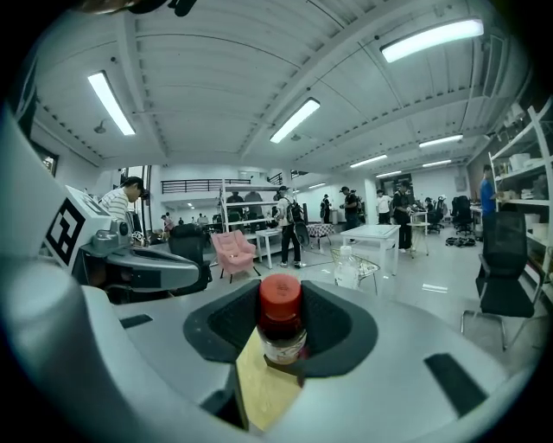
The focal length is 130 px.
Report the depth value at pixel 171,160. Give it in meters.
It's roughly 2.597 meters from the lens.
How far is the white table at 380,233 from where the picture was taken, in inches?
The depth is 51.7 inches.
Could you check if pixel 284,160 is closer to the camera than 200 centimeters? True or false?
false
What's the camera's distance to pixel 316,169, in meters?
That's 4.708 meters.
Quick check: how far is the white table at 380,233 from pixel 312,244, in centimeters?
Approximately 268.3 centimeters.
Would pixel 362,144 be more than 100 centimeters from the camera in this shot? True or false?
true
